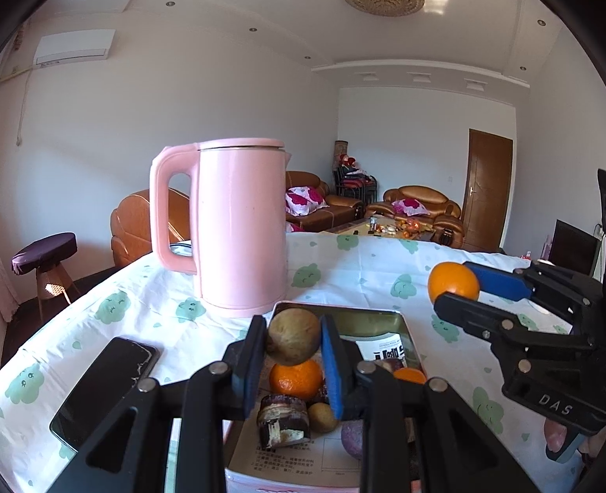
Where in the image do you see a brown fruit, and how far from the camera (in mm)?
[293,339], 98 mm

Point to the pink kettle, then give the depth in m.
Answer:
[240, 227], 0.278 m

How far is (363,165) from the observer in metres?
4.340

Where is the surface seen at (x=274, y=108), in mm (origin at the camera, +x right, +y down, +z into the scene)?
(-380, -1972, 3008)

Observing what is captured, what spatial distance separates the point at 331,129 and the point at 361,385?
15.717ft

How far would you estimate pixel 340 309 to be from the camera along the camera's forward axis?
0.262 m

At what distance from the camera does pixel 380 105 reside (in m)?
3.850

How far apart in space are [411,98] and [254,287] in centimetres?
473.0

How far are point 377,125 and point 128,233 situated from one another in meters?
4.333

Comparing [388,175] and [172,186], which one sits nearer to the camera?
[172,186]

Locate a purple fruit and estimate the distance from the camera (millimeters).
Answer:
[352,438], 120 millimeters

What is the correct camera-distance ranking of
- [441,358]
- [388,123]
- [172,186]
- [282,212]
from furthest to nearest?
[388,123]
[172,186]
[282,212]
[441,358]

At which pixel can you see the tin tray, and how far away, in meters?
[381, 315], 0.257 meters

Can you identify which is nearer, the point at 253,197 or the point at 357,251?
the point at 253,197

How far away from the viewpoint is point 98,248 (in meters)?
1.583

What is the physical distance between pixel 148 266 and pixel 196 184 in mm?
206

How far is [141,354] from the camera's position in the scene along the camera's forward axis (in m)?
0.196

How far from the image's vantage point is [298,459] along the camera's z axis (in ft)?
0.414

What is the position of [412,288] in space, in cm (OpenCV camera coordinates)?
(19.7, 7.2, 39.3)

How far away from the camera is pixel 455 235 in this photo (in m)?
2.845

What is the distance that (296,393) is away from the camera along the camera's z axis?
165 mm
